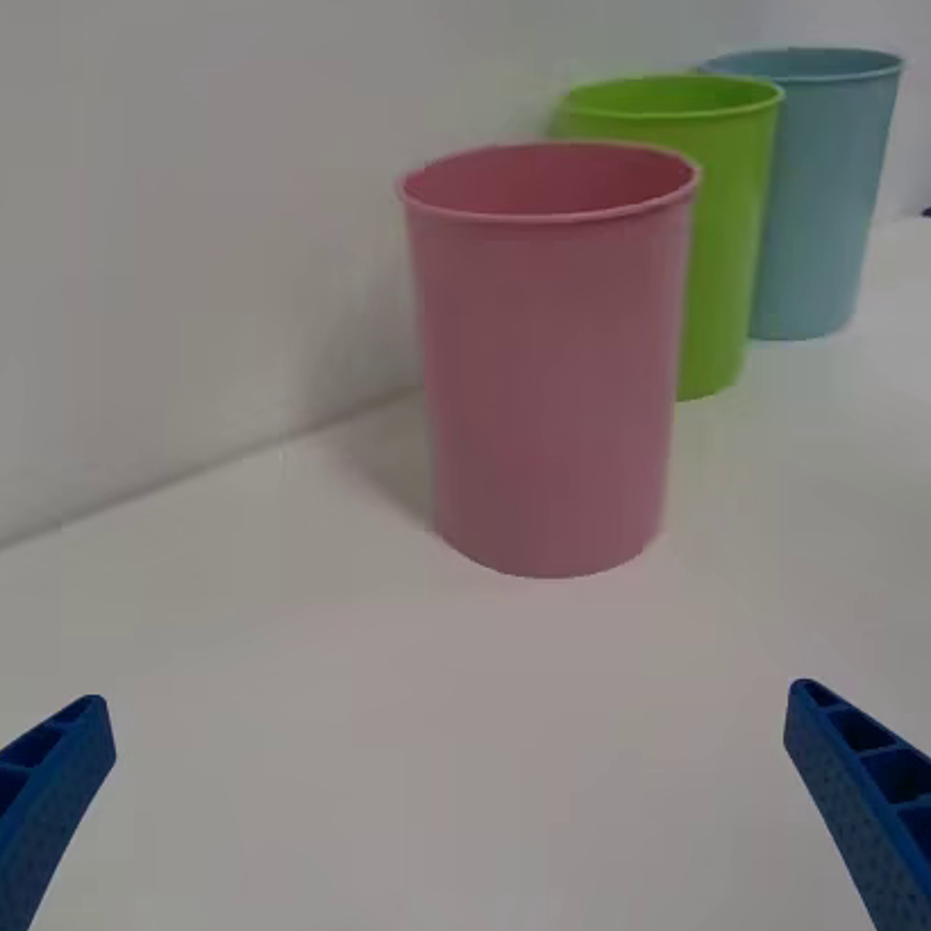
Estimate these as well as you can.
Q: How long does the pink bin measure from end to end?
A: About 10.6 inches.
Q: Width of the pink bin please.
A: About 5.6 inches.
